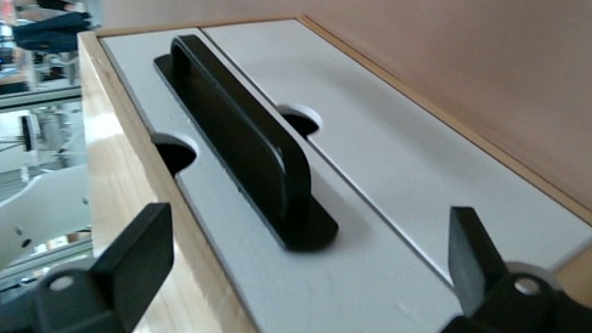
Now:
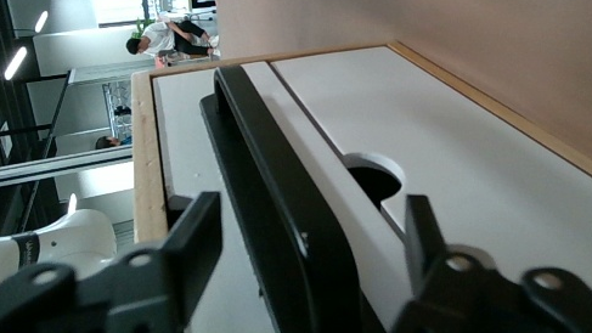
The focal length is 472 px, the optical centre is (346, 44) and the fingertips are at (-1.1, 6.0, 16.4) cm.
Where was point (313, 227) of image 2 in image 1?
[283, 145]
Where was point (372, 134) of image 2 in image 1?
[295, 91]
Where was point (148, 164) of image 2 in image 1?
[127, 110]
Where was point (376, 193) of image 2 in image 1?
[303, 131]
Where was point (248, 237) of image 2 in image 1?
[222, 158]
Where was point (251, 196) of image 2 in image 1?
[219, 131]
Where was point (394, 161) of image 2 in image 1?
[314, 110]
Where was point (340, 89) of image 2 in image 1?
[265, 55]
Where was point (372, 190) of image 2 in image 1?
[300, 129]
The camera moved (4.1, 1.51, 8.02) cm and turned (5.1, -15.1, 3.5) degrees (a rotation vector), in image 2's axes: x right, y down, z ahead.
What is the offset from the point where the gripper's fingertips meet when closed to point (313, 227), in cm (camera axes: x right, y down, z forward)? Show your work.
Same point in image 1: (283, 145)
Lens distortion: small
Without the rotation = (283, 145) rotated by (-5.1, 15.1, -3.5) degrees = (416, 190)
Parallax in x = 416 − 313 = 103 px
Pixels from centre = 416 − 346 = 70 px
Depth = (focal length × move right − pixels from centre × move ahead) / parallax = (472 × 4.1 − 70 × 8.02) / 103 = (1935.2 − 561.4) / 103 = 1373.8 / 103 = 13.3 cm
Right of the camera = (x − centre x) × depth / focal length = (313 − 346) × 13.3 / 472 = -0.9 cm
Down from the camera = (y − centre y) × depth / focal length = (227 − 44) × 13.3 / 472 = 5.2 cm
Offset = (right, down, depth) − fingertips = (-0.9, 5.2, 13.3) − (-1.1, 6.0, 16.4) = (0.2, -0.8, -3.1) cm
Between the fingers? maybe
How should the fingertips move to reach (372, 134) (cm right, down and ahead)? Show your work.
Same point in image 1: (295, 91)
Lens distortion: small
Without the rotation = (295, 91) rotated by (-5.1, 15.1, -3.5) degrees = (425, 134)
Parallax in x = 425 − 372 = 53 px
Pixels from centre = 425 − 346 = 79 px
Depth = (focal length × move right − pixels from centre × move ahead) / parallax = (472 × 4.1 − 79 × 8.02) / 53 = (1935.2 − 633.58) / 53 = 1301.62 / 53 = 24.6 cm
Right of the camera = (x − centre x) × depth / focal length = (372 − 346) × 24.6 / 472 = 1.4 cm
Down from the camera = (y − centre y) × depth / focal length = (134 − 44) × 24.6 / 472 = 4.7 cm
Offset = (right, down, depth) − fingertips = (1.4, 4.7, 24.6) − (-1.1, 6.0, 16.4) = (2.5, -1.3, 8.2) cm
Between the fingers? no
